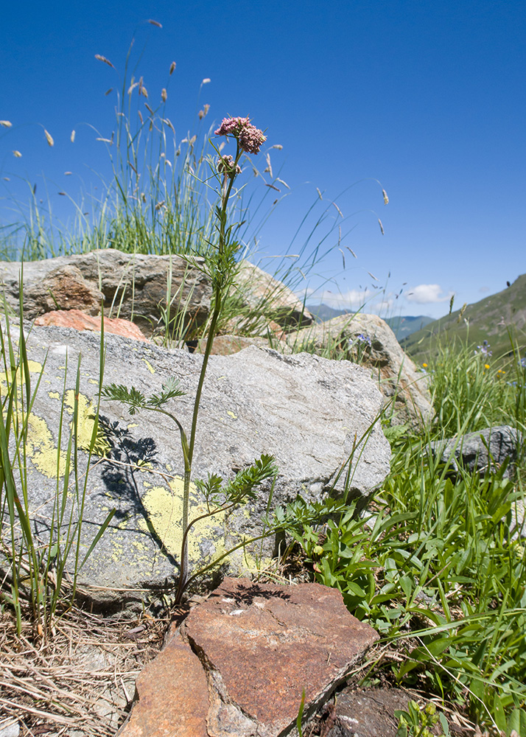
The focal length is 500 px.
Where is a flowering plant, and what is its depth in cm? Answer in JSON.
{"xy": [220, 287], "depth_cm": 44.2}
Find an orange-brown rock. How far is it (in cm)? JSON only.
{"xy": [90, 323], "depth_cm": 88.9}
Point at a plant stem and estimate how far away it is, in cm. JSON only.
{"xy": [219, 290], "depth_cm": 44.3}
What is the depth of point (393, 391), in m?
1.174
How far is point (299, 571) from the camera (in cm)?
61.1
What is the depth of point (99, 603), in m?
0.490
